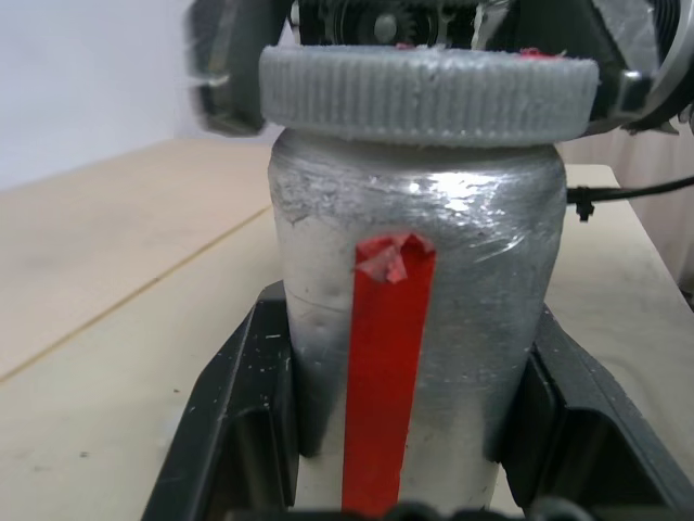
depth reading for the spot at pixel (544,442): 6 cm
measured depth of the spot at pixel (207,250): 37 cm
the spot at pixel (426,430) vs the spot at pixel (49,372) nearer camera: the spot at pixel (426,430)
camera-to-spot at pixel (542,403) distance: 6 cm
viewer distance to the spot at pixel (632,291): 30 cm
